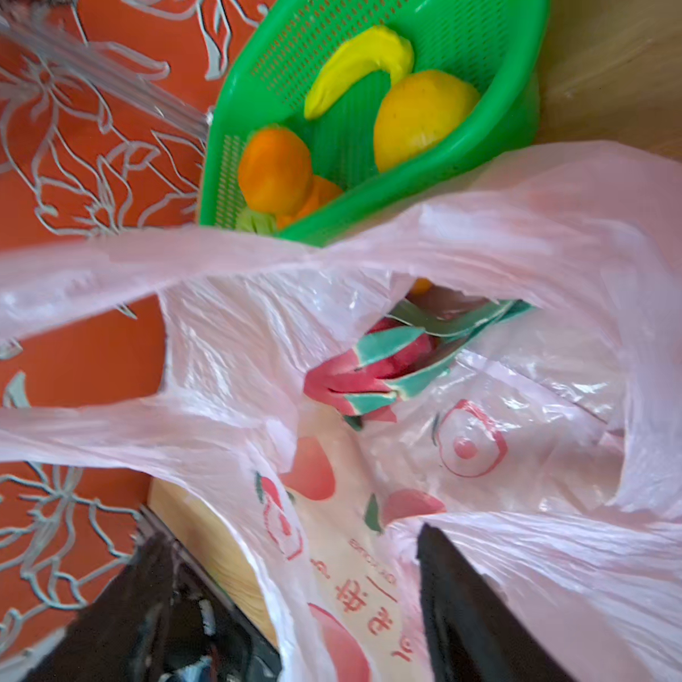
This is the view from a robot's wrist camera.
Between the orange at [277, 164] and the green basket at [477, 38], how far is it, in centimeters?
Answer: Roughly 18.6 cm in a straight line.
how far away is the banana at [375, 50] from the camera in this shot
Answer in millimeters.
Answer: I'd estimate 363 mm.
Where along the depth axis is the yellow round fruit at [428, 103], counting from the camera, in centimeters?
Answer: Close to 25.1 cm.
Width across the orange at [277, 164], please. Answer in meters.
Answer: 0.072 m or so.
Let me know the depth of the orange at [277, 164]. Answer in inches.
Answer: 13.3 in from the camera.
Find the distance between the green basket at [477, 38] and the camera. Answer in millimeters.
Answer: About 308 mm from the camera.
